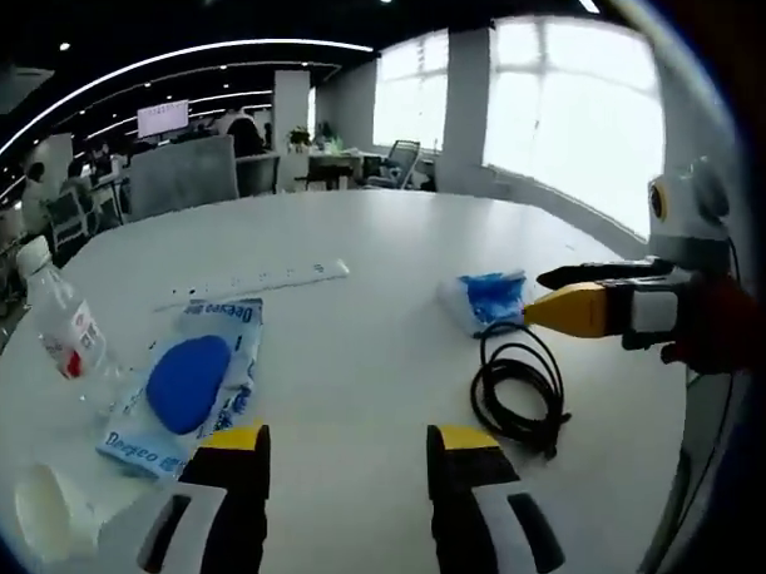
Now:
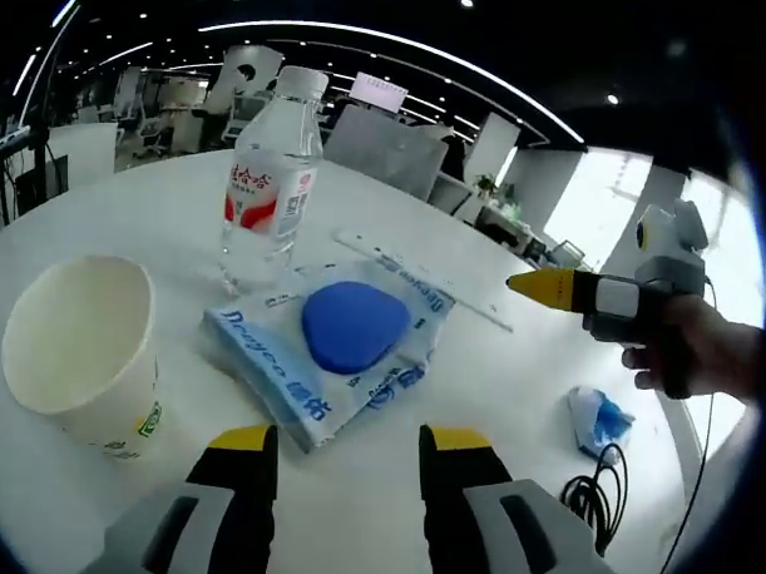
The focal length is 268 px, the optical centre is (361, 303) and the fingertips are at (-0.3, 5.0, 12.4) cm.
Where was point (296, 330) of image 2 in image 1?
[153, 417]
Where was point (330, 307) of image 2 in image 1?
[164, 383]
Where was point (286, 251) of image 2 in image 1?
[110, 369]
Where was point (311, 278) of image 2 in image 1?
[143, 369]
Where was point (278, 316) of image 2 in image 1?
[138, 415]
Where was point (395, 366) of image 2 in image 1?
[226, 398]
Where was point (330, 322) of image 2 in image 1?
[170, 395]
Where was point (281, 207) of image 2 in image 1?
[80, 350]
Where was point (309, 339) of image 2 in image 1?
[162, 419]
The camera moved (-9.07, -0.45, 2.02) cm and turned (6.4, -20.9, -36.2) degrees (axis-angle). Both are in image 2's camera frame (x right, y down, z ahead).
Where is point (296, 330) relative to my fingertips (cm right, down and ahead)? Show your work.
Same point in image 1: (153, 417)
Lens distortion: too large to triangulate
Depth by eye ≈ 19.1 cm
Right of the camera = (x − centre x) × depth ÷ focal length = (296 − 361) × 19.1 ÷ 268 = -4.6 cm
Down from the camera = (y − centre y) × depth ÷ focal length = (330 − 303) × 19.1 ÷ 268 = 1.9 cm
From the fingertips = (right, down, depth) − fingertips = (-4.6, 1.9, 19.1) − (-0.3, 5.0, 12.4) = (-4.3, -3.1, 6.7) cm
Between the fingers? no
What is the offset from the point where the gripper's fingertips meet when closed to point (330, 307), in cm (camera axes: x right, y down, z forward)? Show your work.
Same point in image 1: (164, 383)
Lens distortion: too large to triangulate
Depth by eye ≈ 21.0 cm
Right of the camera = (x − centre x) × depth ÷ focal length = (330 − 361) × 21.0 ÷ 268 = -2.4 cm
Down from the camera = (y − centre y) × depth ÷ focal length = (307 − 303) × 21.0 ÷ 268 = 0.3 cm
From the fingertips = (right, down, depth) − fingertips = (-2.4, 0.3, 21.0) − (-0.3, 5.0, 12.4) = (-2.1, -4.7, 8.6) cm
Between the fingers? no
